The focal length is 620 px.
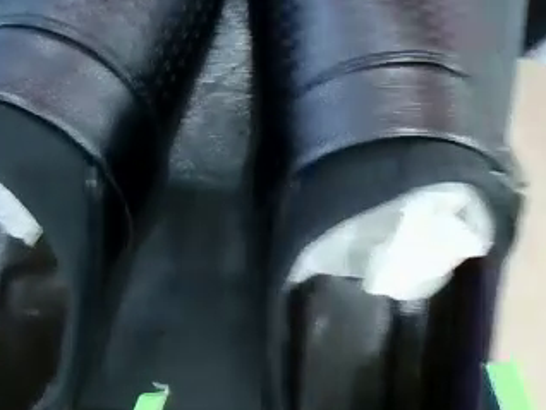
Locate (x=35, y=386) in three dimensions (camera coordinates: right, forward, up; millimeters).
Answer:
(-78, 187, -58)

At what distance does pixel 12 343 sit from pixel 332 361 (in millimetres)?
107

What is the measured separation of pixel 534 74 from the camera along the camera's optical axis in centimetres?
34.9

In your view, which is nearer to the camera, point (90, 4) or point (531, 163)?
point (90, 4)

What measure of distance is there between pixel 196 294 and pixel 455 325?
0.098 metres

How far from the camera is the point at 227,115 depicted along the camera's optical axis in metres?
0.227

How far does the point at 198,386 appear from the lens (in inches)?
9.42

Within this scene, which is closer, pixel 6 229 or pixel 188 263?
pixel 6 229

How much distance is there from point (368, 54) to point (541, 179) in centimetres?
22.7

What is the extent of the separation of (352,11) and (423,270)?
7.3cm

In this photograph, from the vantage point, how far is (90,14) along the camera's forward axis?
0.151 metres

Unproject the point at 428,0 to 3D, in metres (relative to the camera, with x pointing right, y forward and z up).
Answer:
(0.043, 0.165, 0.058)

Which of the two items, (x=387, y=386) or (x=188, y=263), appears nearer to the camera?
(x=387, y=386)

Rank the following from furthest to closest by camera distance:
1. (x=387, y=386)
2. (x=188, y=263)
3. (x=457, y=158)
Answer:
(x=188, y=263) > (x=387, y=386) > (x=457, y=158)

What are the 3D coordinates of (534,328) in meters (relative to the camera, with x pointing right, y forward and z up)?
(0.148, 0.328, -0.070)

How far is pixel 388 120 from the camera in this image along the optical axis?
145mm

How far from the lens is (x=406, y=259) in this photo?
0.532 ft

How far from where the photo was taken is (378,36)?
0.521 feet

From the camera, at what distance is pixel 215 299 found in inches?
9.31

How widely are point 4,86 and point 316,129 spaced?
7.6 cm

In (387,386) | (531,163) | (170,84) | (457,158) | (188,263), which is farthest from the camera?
(531,163)

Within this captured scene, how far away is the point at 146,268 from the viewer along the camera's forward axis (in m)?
0.232

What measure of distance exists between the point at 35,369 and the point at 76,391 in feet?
0.132
